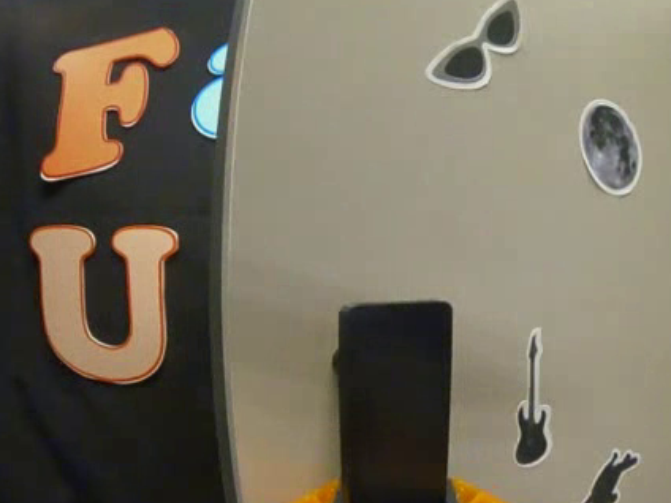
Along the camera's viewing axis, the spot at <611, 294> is 7.7 inches out.
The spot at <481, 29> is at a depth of 6.9 inches.
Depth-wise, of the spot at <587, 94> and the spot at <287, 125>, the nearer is the spot at <287, 125>.
